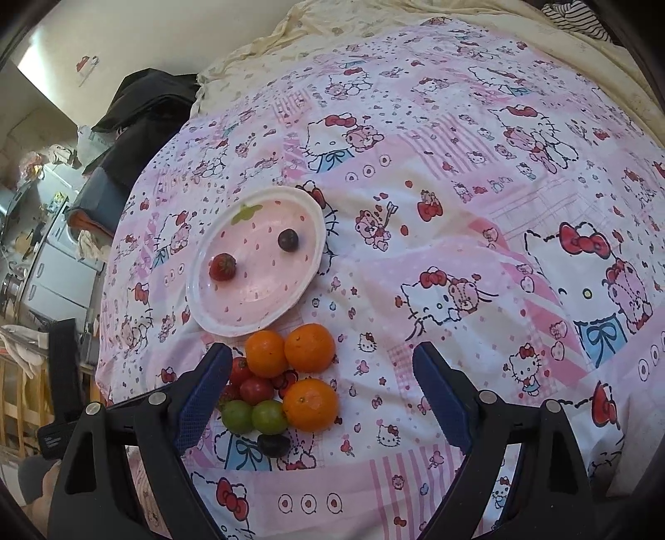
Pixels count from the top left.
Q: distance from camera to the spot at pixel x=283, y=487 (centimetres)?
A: Looks like 16.0 cm.
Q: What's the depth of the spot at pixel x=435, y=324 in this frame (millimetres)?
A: Maybe 174 mm.
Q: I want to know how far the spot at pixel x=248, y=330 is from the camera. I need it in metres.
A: Maybe 0.242 m.
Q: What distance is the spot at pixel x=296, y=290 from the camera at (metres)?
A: Estimated at 0.247 m.
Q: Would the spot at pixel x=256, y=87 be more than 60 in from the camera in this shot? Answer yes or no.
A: No
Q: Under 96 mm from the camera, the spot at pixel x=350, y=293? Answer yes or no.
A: No
